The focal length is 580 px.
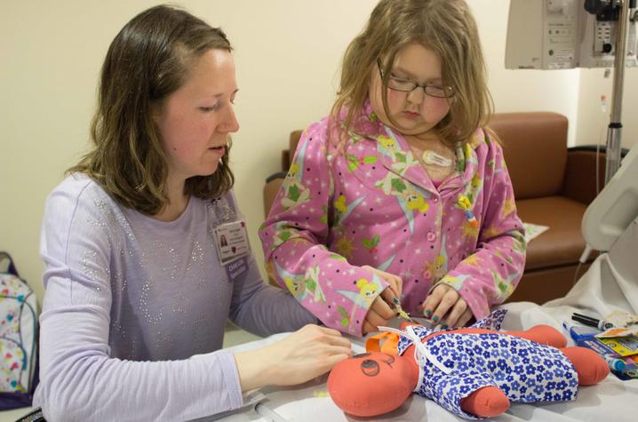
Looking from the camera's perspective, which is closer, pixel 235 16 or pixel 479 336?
pixel 479 336

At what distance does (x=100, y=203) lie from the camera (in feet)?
3.36

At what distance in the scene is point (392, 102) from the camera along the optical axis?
4.01ft

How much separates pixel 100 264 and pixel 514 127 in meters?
2.94

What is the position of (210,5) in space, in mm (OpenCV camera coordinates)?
(-531, -1001, 2852)

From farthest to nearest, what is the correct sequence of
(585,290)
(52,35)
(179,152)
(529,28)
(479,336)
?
(52,35)
(529,28)
(585,290)
(179,152)
(479,336)

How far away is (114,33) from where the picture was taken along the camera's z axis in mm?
2688

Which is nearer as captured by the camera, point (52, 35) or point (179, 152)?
point (179, 152)

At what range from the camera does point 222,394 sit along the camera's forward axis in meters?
0.88

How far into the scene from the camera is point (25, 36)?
8.25 ft

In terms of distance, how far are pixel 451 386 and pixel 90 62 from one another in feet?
7.87

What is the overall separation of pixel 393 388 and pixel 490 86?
10.8 feet

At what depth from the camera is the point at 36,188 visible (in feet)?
8.77

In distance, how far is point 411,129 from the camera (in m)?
1.28

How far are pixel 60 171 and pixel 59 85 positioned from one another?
393 millimetres

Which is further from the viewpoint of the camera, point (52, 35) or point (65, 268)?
point (52, 35)

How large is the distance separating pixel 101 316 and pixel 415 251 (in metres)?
0.64

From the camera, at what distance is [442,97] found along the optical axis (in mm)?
1205

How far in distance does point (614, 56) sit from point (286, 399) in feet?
5.60

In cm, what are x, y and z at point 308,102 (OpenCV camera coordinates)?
(-6, -60, 323)

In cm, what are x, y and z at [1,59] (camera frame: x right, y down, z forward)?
(-136, -64, 250)

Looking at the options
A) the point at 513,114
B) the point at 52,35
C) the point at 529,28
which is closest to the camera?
the point at 529,28

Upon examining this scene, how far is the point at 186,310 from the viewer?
3.75ft
